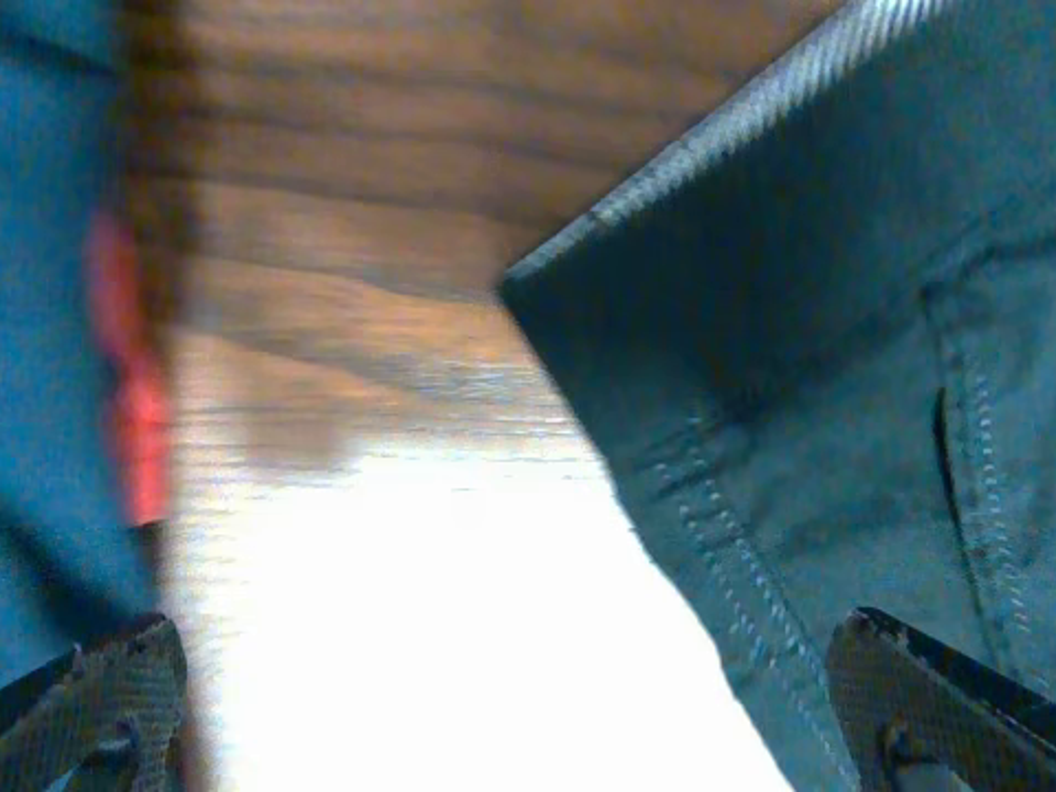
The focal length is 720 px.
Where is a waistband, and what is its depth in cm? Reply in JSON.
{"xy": [940, 102], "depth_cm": 13.4}
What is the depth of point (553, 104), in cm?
13.7
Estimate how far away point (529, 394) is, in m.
0.147
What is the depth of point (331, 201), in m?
0.139
